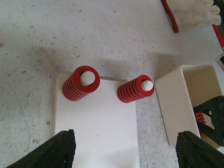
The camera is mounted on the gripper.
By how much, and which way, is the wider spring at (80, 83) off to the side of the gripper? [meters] left by 0.049 meters
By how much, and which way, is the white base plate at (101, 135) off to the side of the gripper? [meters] left by 0.035 meters
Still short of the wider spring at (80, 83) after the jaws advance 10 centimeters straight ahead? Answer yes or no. no
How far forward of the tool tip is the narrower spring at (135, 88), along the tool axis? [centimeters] roughly 11.3 centimeters
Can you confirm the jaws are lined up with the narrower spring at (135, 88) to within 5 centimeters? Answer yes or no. yes
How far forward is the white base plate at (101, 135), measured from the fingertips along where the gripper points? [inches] roughly 3.6 inches
